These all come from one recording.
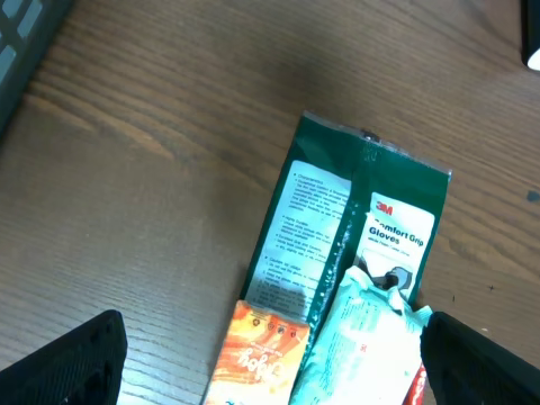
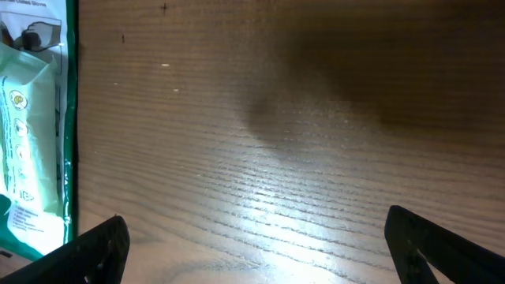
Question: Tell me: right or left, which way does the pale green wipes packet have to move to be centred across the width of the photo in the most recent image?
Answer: Right.

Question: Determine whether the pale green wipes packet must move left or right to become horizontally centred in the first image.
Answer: Left.

